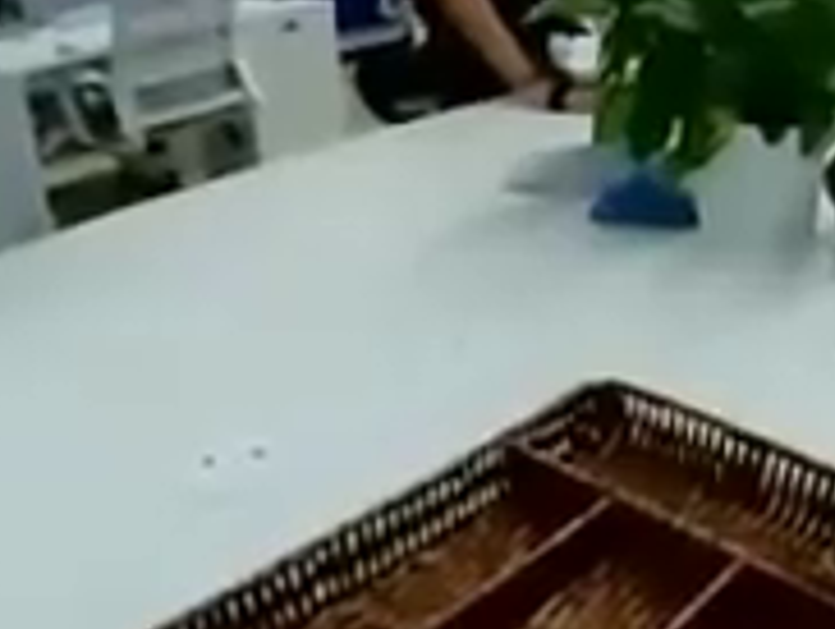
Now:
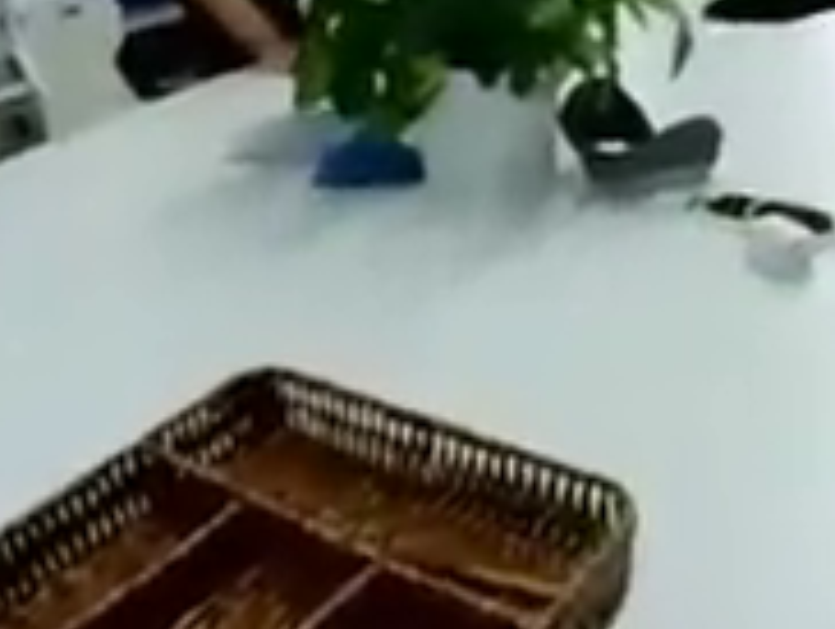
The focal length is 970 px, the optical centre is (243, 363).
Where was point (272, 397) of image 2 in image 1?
[615, 408]
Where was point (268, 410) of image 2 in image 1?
[609, 420]
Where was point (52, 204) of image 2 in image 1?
[330, 209]
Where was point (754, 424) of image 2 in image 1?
out of view
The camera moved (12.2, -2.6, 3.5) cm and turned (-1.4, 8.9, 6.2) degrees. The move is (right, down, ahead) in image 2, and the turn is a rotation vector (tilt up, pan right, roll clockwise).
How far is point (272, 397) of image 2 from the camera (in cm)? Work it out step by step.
Same point in image 1: (615, 408)
Lens distortion: too large to triangulate
Depth ≈ 58.0 cm
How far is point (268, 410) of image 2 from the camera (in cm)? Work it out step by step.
Same point in image 1: (609, 420)
Lens distortion: too large to triangulate
Depth ≈ 58.2 cm
